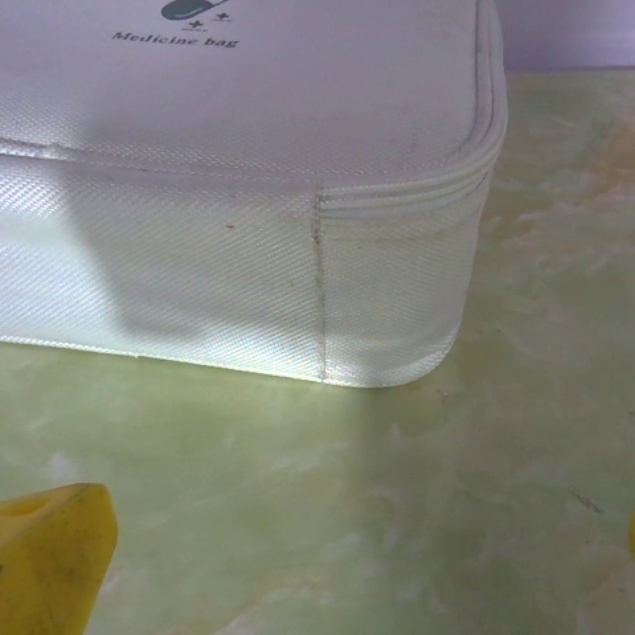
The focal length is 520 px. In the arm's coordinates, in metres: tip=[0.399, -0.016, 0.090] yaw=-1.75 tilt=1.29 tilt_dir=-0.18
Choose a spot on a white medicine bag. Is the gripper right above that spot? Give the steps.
White medicine bag: pixel (207, 199)
Where the gripper would land: (363, 605)
Offset right in the picture: about -0.047 m
Offset up in the picture: about 0.079 m
Picture right, in the arm's axes = (cos(yaw), sin(yaw)) = (cos(-1.75), sin(-1.75)) = (-0.178, -0.984)
Picture up, in the arm's axes = (-sin(yaw), cos(yaw)) = (0.984, -0.178)
Move = offset right * picture right + offset up * picture up = -0.047 * (-0.178, -0.984) + 0.079 * (0.984, -0.178) = (0.086, 0.032) m
Target = tip + move = (0.399, -0.016) + (0.086, 0.032) = (0.485, 0.016) m
Distance to move = sqrt(0.086^2 + 0.032^2) = 0.092 m
Lined up (within 0.02 m)? 0.092 >= 0.02, so no
